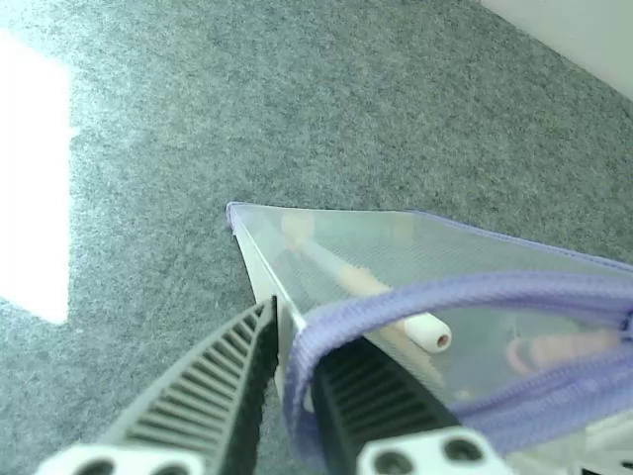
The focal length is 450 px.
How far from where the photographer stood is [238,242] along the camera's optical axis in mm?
290

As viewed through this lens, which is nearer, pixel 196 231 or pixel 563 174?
pixel 196 231

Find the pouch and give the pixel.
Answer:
[415, 247]

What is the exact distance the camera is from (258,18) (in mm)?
350

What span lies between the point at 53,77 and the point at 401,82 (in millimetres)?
254

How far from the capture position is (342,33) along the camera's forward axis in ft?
1.21

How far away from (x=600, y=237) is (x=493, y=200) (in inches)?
4.06

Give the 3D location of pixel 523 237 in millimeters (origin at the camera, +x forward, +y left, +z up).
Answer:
(352, -164, -1)

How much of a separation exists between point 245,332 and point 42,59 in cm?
27.6

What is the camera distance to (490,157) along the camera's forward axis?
1.210 ft

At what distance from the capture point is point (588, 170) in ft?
1.29

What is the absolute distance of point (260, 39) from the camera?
0.34 metres

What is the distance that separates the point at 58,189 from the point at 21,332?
3.37 inches

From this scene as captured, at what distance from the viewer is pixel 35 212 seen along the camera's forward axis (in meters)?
0.26

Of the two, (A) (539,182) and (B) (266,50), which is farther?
(A) (539,182)

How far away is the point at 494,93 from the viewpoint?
0.39 m

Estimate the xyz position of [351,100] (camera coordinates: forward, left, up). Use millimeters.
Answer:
(350, -29, 107)
